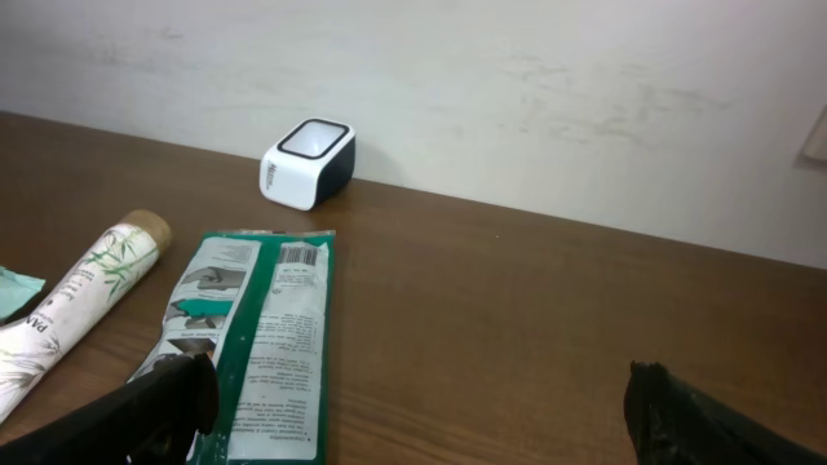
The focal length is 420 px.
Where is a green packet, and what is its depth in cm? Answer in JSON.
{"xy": [248, 309], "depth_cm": 33.7}
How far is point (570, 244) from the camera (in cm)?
53.7
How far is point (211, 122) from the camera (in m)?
0.68
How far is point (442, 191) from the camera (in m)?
0.64
